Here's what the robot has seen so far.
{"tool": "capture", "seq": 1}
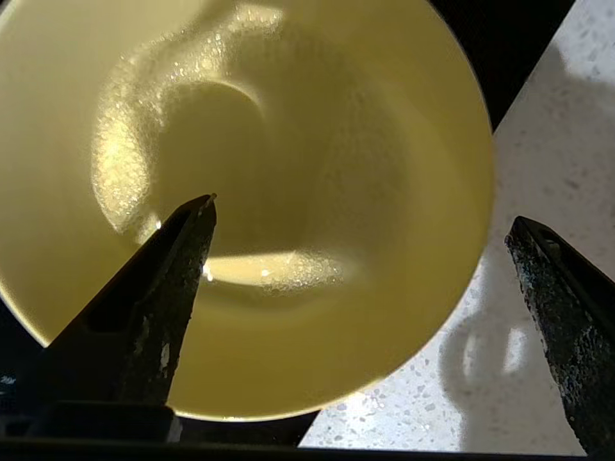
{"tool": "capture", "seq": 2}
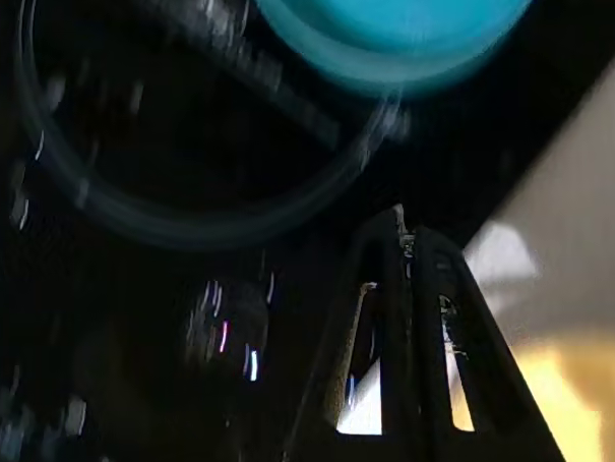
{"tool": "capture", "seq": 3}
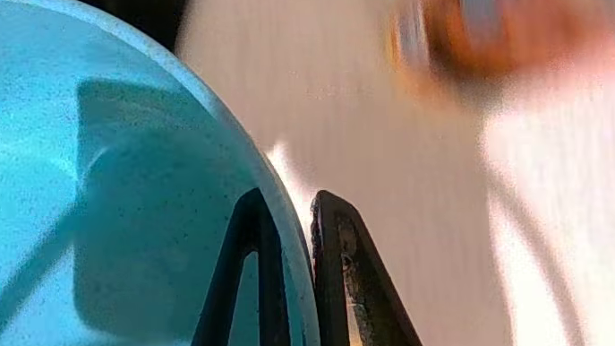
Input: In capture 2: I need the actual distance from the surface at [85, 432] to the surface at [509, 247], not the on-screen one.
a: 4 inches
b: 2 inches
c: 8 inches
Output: c
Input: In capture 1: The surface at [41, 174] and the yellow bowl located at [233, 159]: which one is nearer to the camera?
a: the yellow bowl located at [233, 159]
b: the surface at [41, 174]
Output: b
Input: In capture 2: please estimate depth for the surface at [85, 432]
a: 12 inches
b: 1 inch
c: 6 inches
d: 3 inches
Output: a
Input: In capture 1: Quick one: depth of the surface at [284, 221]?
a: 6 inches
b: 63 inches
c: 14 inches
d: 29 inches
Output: a
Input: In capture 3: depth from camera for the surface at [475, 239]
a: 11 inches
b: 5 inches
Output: a
